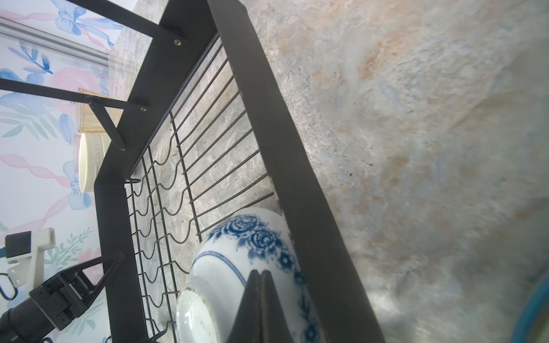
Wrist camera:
The camera sees the spot at pixel (x=296, y=55) at a depth of 155 millimetres.
A string stretched from the spot at pixel (x=415, y=130) to the spot at pixel (x=469, y=280) would measure 74 millimetres.
The camera sees the spot at pixel (x=388, y=140) at a depth of 115 millimetres.
Of the spot at pixel (x=469, y=280) and the spot at pixel (x=369, y=53), the lower depth value goes to the spot at pixel (x=469, y=280).
The distance of the spot at pixel (x=388, y=140) from the spot at pixel (x=369, y=53) is about 52 millimetres.
